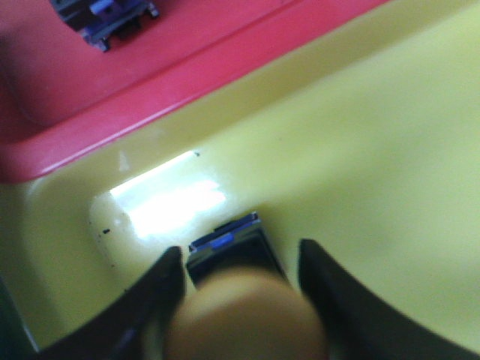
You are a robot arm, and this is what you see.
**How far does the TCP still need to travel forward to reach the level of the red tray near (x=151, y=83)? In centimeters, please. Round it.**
4 cm forward.

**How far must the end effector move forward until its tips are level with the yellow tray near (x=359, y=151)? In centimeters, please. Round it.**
That'd be 6 cm.

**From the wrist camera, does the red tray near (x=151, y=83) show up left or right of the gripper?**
Left for the red tray near (x=151, y=83).

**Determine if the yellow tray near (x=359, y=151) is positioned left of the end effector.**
nope

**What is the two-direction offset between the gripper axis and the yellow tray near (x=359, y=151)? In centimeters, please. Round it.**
It's 5 cm right and 2 cm up in the gripper's frame.

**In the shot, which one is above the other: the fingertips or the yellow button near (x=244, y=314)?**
The fingertips appear above the yellow button near (x=244, y=314) in the shot.

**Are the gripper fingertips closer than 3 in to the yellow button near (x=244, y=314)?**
yep

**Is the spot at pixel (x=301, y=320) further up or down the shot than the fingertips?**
The spot at pixel (x=301, y=320) is further down in the shot.

